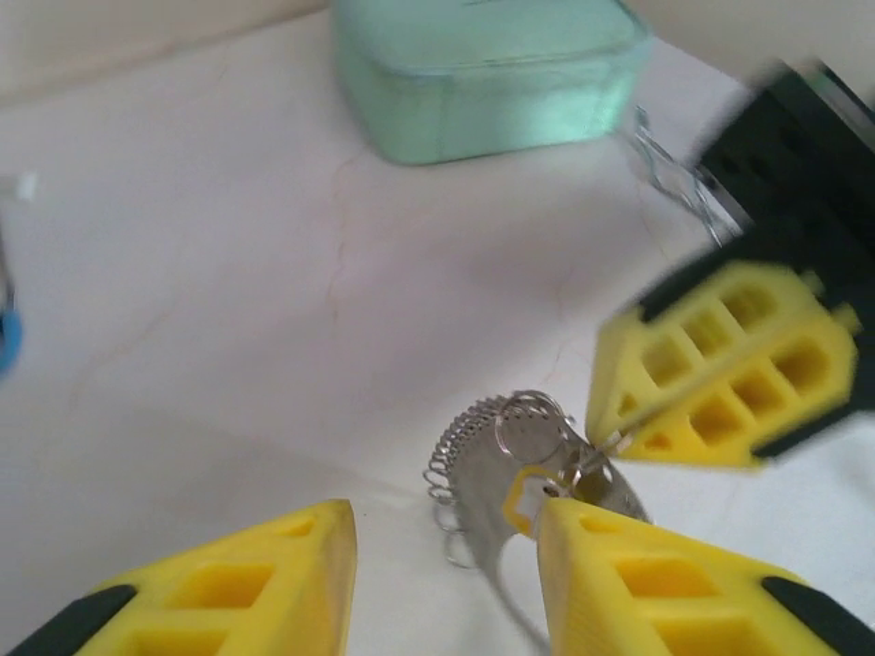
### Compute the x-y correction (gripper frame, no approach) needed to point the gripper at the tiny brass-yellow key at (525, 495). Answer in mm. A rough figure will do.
24 mm right, 43 mm down

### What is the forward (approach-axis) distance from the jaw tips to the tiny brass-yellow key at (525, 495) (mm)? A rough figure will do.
Approx. 54 mm

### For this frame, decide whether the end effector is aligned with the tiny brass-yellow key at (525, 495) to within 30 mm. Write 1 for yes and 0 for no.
0

